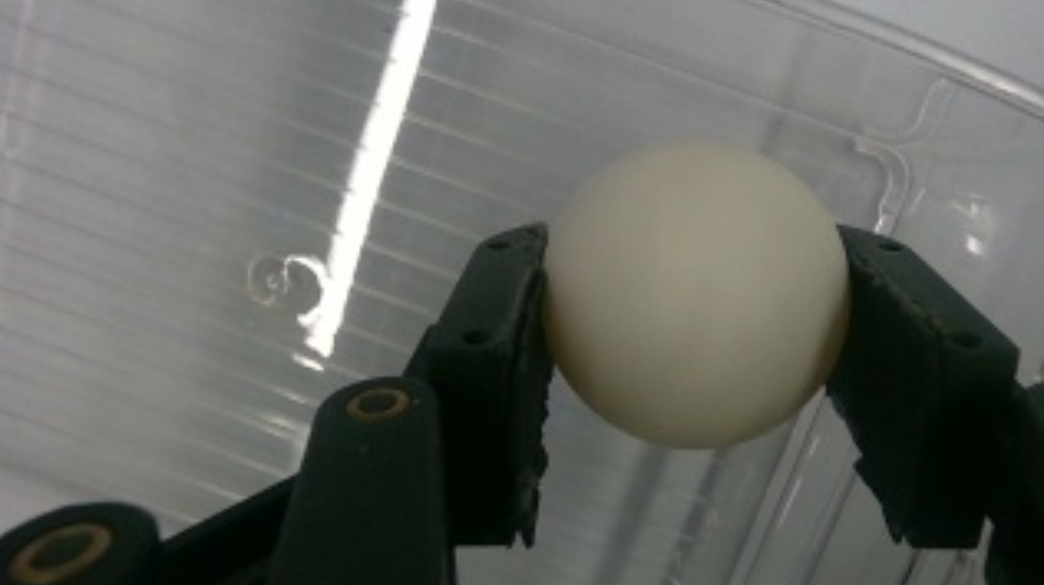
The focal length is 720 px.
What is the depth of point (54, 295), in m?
0.18
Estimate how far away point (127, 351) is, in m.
0.18
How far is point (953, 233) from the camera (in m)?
0.17
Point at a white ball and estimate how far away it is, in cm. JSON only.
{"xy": [695, 249], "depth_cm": 7.5}
